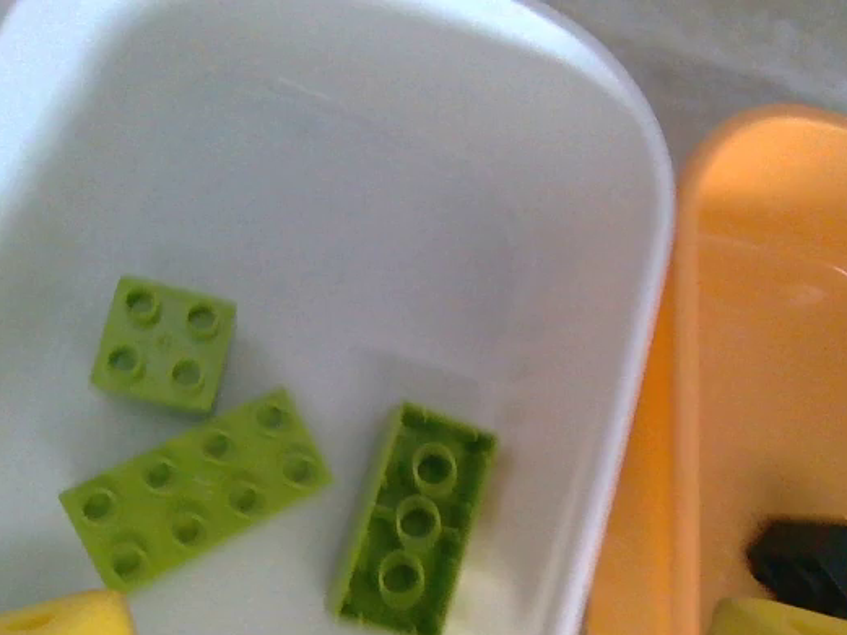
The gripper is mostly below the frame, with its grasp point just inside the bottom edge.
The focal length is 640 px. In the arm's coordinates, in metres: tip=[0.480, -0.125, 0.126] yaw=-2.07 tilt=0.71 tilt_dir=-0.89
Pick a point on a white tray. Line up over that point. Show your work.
White tray: at (443, 98)
Spot straight below the gripper: (310, 572)
Offset right in the image: about 0.031 m
Offset up in the image: about 0.144 m
Image right, in the arm's axes = (cos(yaw), sin(yaw)) = (cos(-2.07), sin(-2.07)) = (-0.479, -0.878)
Image up, in the arm's axes = (-sin(yaw), cos(yaw)) = (0.878, -0.479)
Move = offset right * image right + offset up * image up = 0.031 * (-0.479, -0.878) + 0.144 * (0.878, -0.479) = (0.112, -0.096) m
New position = tip + move = (0.480, -0.125) + (0.112, -0.096) = (0.592, -0.221) m
Distance to move = sqrt(0.112^2 + (-0.096)^2) = 0.148 m
Lined up before moving (within 0.02 m)? 0.148 >= 0.02, so no
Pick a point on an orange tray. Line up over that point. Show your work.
Orange tray: at (751, 325)
Spot straight below the gripper: (310, 572)
Offset right in the image: about 0.166 m
Offset up in the image: about 0.090 m
Image right, in the arm's axes = (cos(yaw), sin(yaw)) = (cos(-2.07), sin(-2.07)) = (-0.479, -0.878)
Image up, in the arm's axes = (-sin(yaw), cos(yaw)) = (0.878, -0.479)
Move = offset right * image right + offset up * image up = 0.166 * (-0.479, -0.878) + 0.090 * (0.878, -0.479) = (0.000, -0.189) m
New position = tip + move = (0.480, -0.125) + (0.000, -0.189) = (0.480, -0.314) m
Distance to move = sqrt(0.000^2 + (-0.189)^2) = 0.189 m
Lined up before moving (within 0.02 m)? 0.189 >= 0.02, so no
